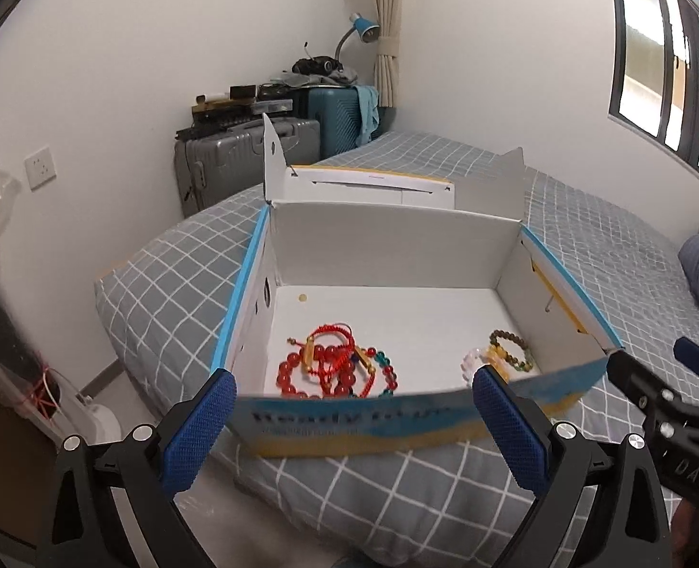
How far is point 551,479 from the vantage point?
0.05 meters

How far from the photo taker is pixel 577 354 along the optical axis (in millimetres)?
241

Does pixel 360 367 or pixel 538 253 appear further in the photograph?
pixel 538 253

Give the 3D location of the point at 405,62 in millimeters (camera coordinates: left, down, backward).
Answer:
(-254, -1027, -1064)

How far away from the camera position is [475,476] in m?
0.20

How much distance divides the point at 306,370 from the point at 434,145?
113.9 cm

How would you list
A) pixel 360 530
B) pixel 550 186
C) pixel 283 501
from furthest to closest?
pixel 550 186, pixel 283 501, pixel 360 530

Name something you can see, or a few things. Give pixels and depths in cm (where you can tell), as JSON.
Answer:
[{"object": "window", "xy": [662, 73]}, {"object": "open white box", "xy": [394, 245], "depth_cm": 35.9}]

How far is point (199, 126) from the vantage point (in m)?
0.68

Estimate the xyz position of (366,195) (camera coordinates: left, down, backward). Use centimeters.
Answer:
(-3.2, -16.9, -54.9)

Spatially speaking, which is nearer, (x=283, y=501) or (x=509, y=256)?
(x=283, y=501)

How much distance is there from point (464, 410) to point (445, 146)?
46.57 inches

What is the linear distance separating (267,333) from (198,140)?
2.152 ft

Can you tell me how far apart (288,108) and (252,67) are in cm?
25.2

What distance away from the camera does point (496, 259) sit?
1.254 feet

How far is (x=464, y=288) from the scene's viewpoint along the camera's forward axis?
41.2 cm

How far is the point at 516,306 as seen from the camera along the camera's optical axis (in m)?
0.36

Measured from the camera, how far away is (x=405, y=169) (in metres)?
0.92
